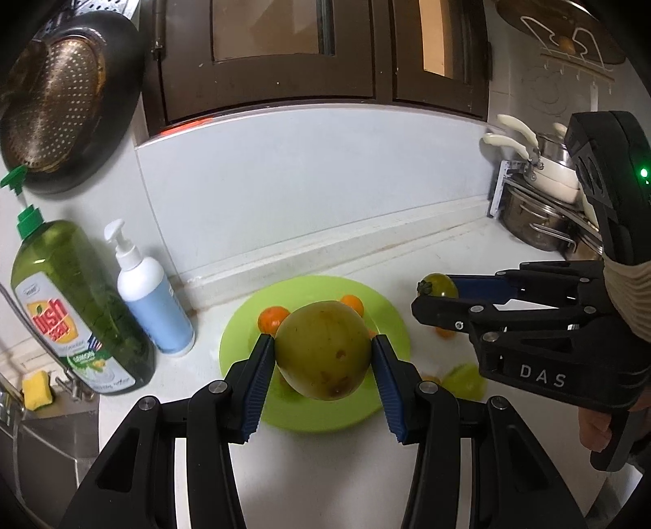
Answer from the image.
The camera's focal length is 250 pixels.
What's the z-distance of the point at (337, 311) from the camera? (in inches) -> Approximately 4.4 in.
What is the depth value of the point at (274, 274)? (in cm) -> The point at (274, 274) sits about 37.0 cm away.
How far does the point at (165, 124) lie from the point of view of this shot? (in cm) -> Close to 24.2 cm.
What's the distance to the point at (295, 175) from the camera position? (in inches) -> That's 12.3 in.
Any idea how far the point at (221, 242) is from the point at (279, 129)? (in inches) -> I get 6.6 in.
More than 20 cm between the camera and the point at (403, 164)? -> yes
